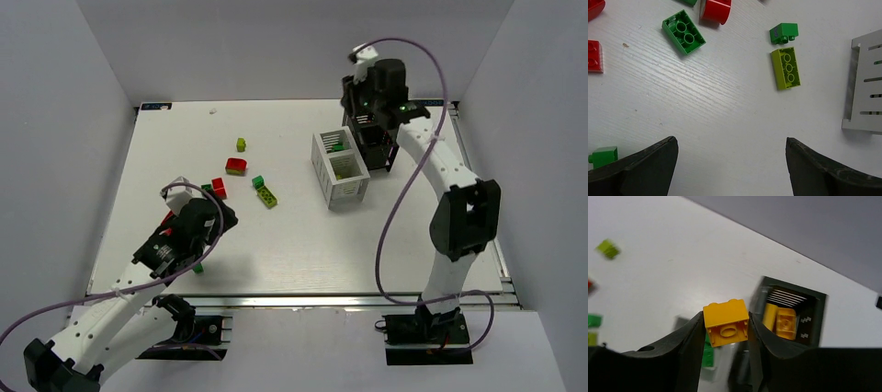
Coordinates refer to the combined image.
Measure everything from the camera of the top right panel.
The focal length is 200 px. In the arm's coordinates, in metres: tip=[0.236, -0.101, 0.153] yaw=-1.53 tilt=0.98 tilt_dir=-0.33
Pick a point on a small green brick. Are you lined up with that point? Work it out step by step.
Small green brick: at (603, 156)
Where the gripper would land, going straight down: (685, 131)
Offset right in the image ≈ -0.093 m
Offset up in the image ≈ -0.022 m
Image right, in the arm's axes = (cos(yaw), sin(yaw)) = (cos(-1.53), sin(-1.53)) = (0.041, -0.999)
Image up, in the arm's axes = (-sin(yaw), cos(yaw)) = (0.999, 0.041)
Move = offset right × image right + offset up × image up = -0.093 × (0.041, -0.999) + (-0.022) × (0.999, 0.041) = (-0.026, 0.092) m
Goal = tip + move = (0.236, -0.101) + (-0.026, 0.092) = (0.210, -0.009) m
Length of the move = √((-0.026)² + 0.092²) = 0.096 m
Lined up (within 0.02 m)? 0.096 ≥ 0.02, so no
